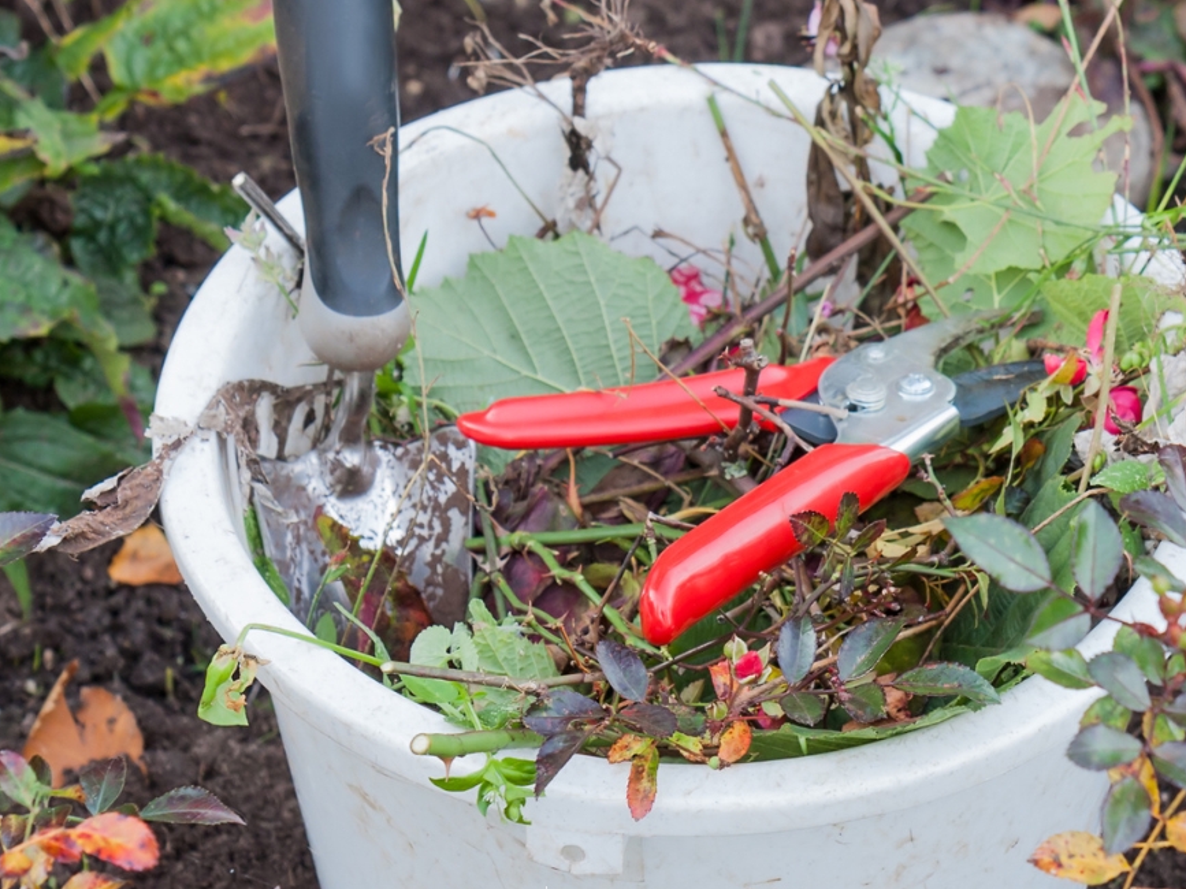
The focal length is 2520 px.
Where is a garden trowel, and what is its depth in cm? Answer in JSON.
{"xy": [349, 252], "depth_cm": 70.9}
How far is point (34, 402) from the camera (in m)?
1.06
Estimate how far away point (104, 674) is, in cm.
100.8
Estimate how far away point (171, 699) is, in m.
1.01
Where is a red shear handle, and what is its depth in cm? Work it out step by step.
Position in the image: (635, 410)
Endpoints: (464, 434), (815, 385)
Apparent size = √((815 - 464)² + (434 - 385)²) = 354 px
Real size ≈ 10.1 cm
Distance from the camera = focal length × real size / apparent size = 2520 × 10.1 / 354 = 71.9 cm
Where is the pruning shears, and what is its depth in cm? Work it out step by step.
Position in the image: (835, 468)
Endpoints: (467, 436), (1044, 379)
Apparent size = √((1044 - 467)² + (436 - 379)²) = 580 px
Real size ≈ 16.3 cm
Distance from the camera = focal length × real size / apparent size = 2520 × 16.3 / 580 = 70.8 cm
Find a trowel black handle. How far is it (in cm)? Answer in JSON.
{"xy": [338, 82], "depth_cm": 67.6}
